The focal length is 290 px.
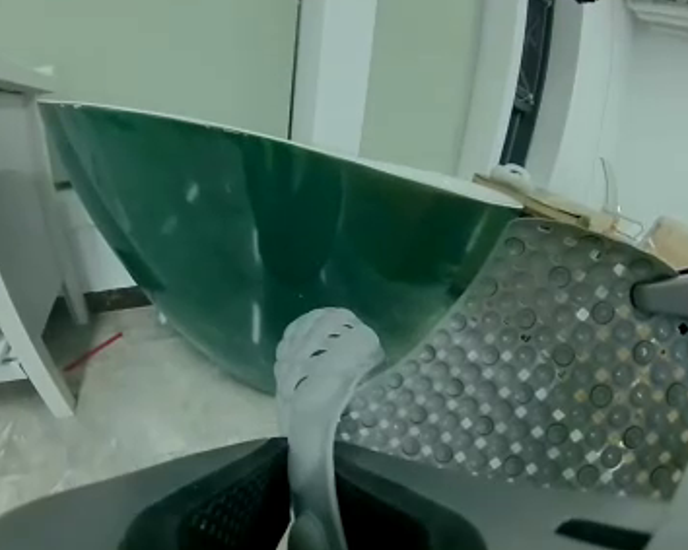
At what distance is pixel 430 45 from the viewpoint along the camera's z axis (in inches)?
49.51

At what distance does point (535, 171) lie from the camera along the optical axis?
6.553 feet

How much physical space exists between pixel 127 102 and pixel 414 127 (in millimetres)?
1258

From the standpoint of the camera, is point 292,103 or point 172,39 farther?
point 292,103

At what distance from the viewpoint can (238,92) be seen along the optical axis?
3.182 feet

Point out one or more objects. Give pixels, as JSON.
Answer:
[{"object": "green bathtub", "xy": [255, 249]}]

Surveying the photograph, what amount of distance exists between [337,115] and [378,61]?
38.9 centimetres

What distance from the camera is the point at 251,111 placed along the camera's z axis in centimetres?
103.1

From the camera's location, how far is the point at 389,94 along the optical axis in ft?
4.134

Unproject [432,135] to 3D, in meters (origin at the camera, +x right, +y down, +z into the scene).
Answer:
(0.475, -0.732, 1.485)

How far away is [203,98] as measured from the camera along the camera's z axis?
0.906m

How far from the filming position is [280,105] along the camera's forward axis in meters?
1.087

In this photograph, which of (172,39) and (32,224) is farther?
(172,39)

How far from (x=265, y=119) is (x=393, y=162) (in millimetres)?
657

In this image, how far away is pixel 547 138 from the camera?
188.8cm

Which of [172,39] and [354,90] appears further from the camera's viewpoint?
[354,90]

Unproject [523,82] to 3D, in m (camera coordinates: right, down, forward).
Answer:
(1.294, -1.347, 1.784)

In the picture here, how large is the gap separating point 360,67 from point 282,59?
30.1cm
